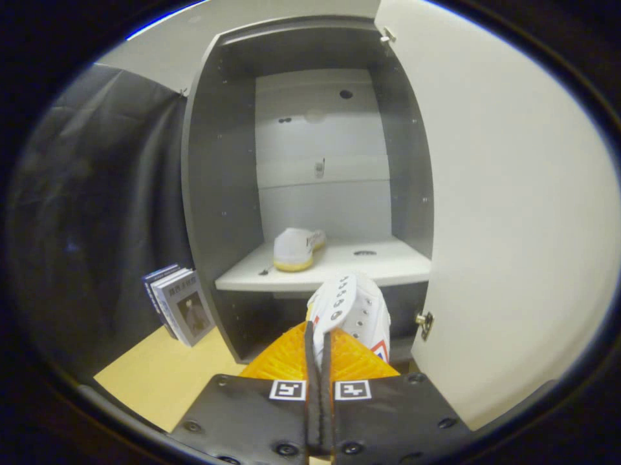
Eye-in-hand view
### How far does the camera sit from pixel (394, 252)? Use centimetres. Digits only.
35.9

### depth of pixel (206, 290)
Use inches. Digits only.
10.7

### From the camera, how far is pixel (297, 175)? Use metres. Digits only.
0.484

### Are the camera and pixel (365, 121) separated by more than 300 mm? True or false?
True.

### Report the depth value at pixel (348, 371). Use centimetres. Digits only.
8.1

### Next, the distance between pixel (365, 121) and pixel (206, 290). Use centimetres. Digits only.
53.3

